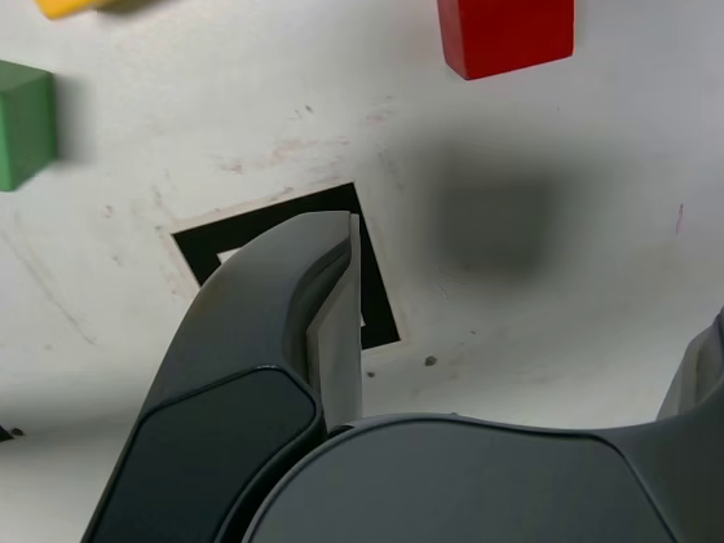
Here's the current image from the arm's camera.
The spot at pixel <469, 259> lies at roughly 28 centimetres from the camera.
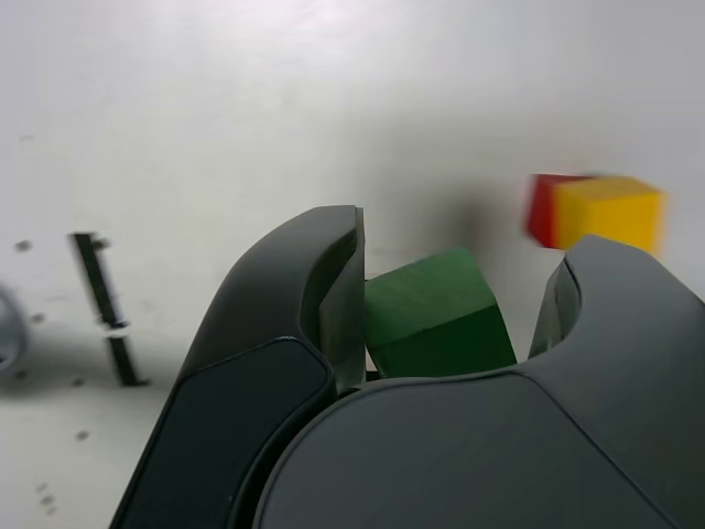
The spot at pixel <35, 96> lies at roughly 29 centimetres from the camera.
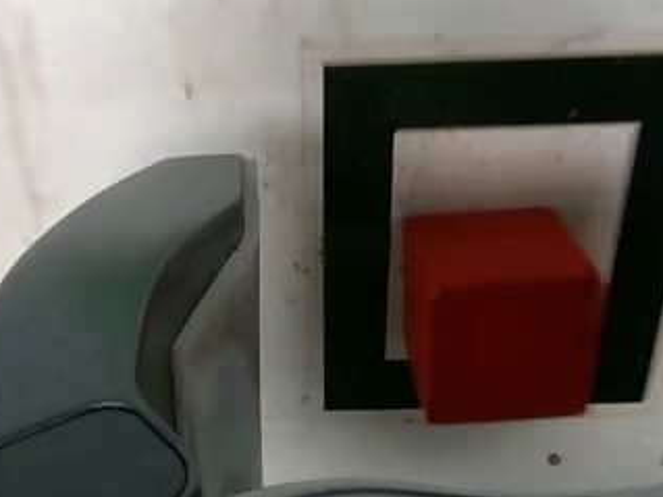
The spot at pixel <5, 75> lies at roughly 19 centimetres from the camera.
